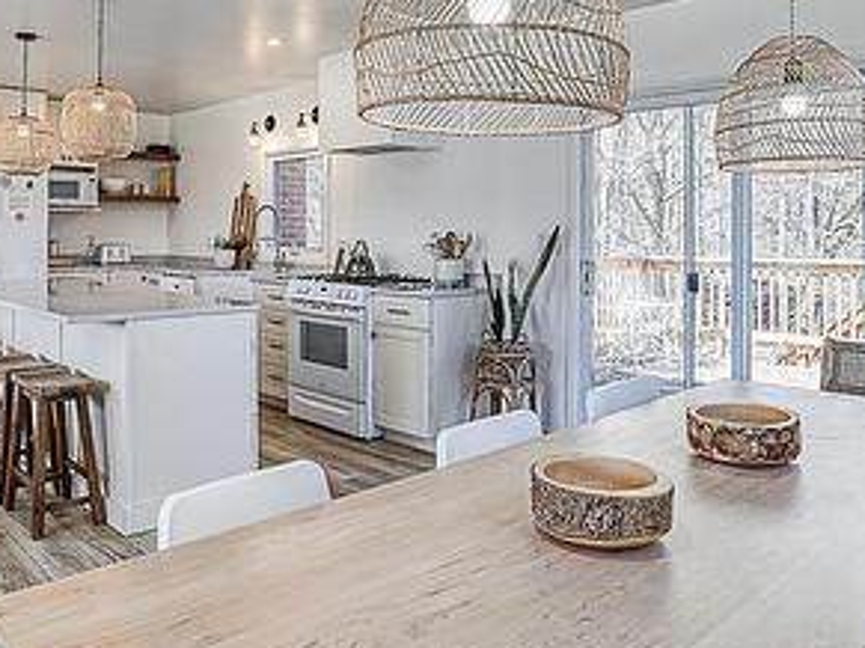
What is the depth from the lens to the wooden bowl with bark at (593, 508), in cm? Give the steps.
Edges: (529, 499), (674, 506)
Real span across the view ~ 24.6 cm
Span in the image = sqrt((674 - 529)**2 + (506 - 499)**2) = 145 px
Focal length ~ 840 px
Depth = focal length * real span / span in the image = 840 * 24.6 / 145 = 142.5 cm
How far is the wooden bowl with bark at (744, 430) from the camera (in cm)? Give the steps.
Edges: (685, 434), (802, 434)
Real span across the view ~ 26.9 cm
Span in the image = 802 - 685 = 117 px
Depth = focal length * real span / span in the image = 840 * 26.9 / 117 = 193.1 cm
